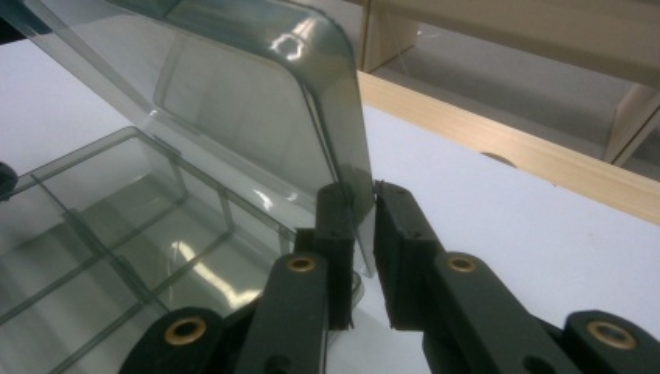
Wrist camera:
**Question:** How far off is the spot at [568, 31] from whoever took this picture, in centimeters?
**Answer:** 121.8 cm

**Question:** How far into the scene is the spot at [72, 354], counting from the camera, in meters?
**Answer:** 0.165 m

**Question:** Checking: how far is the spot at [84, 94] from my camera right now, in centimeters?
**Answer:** 33.5 cm

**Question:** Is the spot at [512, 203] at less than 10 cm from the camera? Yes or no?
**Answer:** no

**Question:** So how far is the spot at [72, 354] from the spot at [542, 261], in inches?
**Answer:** 10.6 in

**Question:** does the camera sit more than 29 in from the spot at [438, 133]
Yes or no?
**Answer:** no

